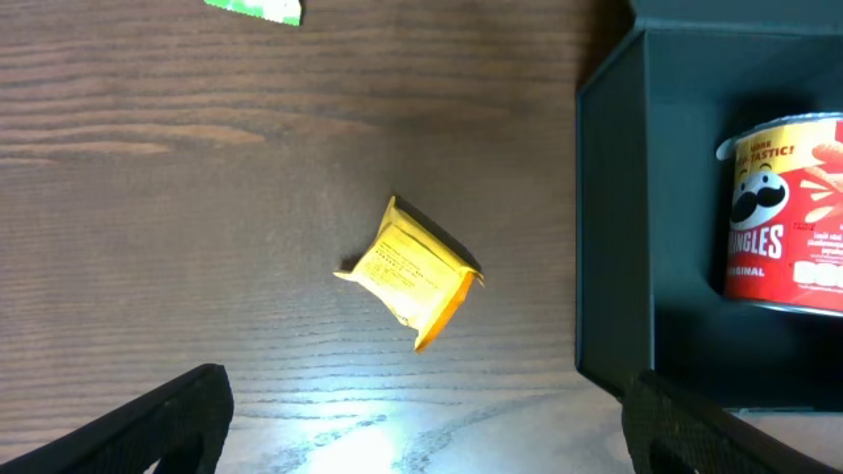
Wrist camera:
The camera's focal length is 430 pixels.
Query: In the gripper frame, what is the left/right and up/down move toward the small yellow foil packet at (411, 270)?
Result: Move the gripper 0.7 centimeters left and 5.3 centimeters down.
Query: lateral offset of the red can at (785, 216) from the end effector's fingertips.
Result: Close to 18.8 centimeters right.
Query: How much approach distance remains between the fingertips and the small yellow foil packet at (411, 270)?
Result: 14.2 centimeters from the fingertips.
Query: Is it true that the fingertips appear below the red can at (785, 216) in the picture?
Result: Yes.
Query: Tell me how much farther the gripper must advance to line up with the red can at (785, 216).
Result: About 13.2 centimeters along the axis.
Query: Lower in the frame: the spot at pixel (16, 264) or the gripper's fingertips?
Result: In the frame, the gripper's fingertips appear lower than the spot at pixel (16, 264).
